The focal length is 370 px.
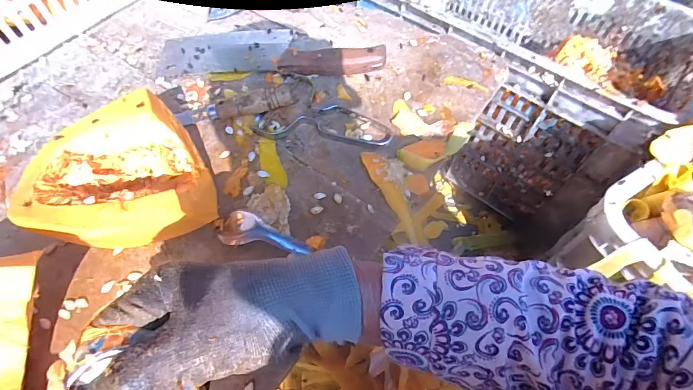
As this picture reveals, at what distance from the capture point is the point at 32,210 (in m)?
0.279

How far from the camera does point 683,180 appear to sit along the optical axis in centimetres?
36.9

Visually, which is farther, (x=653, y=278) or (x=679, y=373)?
(x=653, y=278)

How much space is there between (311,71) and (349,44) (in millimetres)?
85

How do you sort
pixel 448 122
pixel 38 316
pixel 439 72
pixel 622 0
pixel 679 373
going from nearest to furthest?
pixel 679 373, pixel 38 316, pixel 448 122, pixel 439 72, pixel 622 0

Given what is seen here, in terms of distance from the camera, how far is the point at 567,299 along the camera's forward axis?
0.597 feet

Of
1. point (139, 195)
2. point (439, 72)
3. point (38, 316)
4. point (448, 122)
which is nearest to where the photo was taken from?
point (139, 195)

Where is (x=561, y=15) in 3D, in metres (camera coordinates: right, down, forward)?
(0.409, -0.341, 0.699)

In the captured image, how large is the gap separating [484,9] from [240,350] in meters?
0.849

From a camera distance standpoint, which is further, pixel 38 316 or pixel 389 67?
pixel 389 67

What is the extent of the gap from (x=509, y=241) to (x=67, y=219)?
62.4 cm

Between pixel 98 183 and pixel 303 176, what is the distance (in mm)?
182

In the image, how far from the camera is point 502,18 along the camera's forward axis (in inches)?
30.40

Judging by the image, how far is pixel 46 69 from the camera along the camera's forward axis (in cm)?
47.4

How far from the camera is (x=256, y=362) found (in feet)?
0.562

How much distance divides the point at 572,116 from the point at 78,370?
54.9 centimetres

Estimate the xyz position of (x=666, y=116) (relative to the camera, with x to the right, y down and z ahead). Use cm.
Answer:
(35.7, -8.8, 40.9)

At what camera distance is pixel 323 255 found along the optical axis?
0.193 meters

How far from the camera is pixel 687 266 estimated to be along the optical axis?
33.2cm

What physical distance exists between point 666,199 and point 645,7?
457 millimetres

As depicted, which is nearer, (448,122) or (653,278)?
(653,278)

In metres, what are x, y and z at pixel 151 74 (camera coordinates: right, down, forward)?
(-0.244, -0.152, 0.461)

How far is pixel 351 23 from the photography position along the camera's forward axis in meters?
0.509
